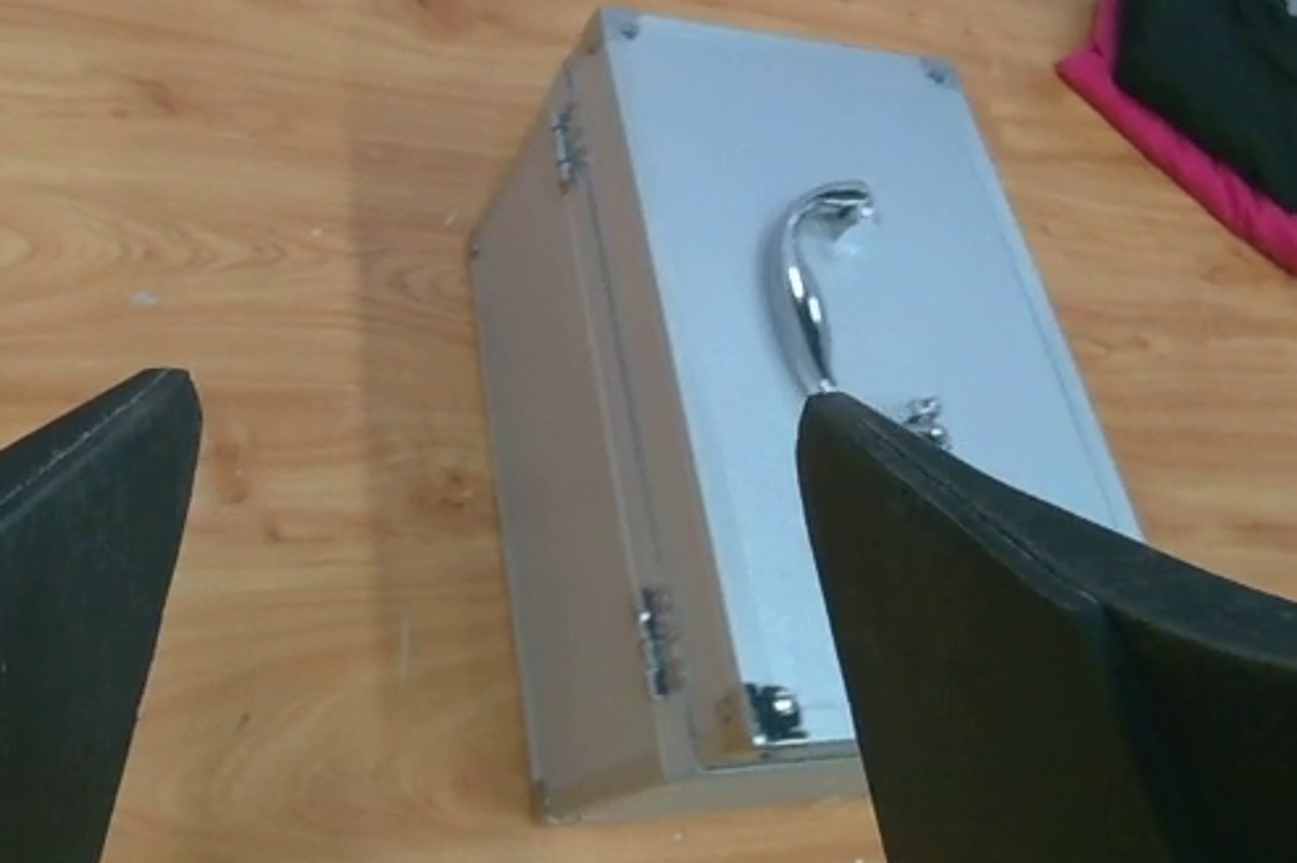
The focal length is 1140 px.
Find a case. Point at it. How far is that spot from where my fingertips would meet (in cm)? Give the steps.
Where the fingertips would meet: pixel (493, 414), depth: about 14.9 cm
Case: pixel (745, 240), depth: about 36.8 cm
Ahead = object depth - fingertip depth = 36.8 - 14.9 = 21.9 cm
Right of the fingertips: about 8.1 cm
Down from the fingertips: about -2.9 cm
Distance = sqrt(ahead^2 + right^2 + down^2) = sqrt(21.9^2 + 8.1^2 + (-2.9)^2) = 23.5 cm
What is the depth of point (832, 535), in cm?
13.7
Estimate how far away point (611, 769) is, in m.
0.351
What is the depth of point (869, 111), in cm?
42.2
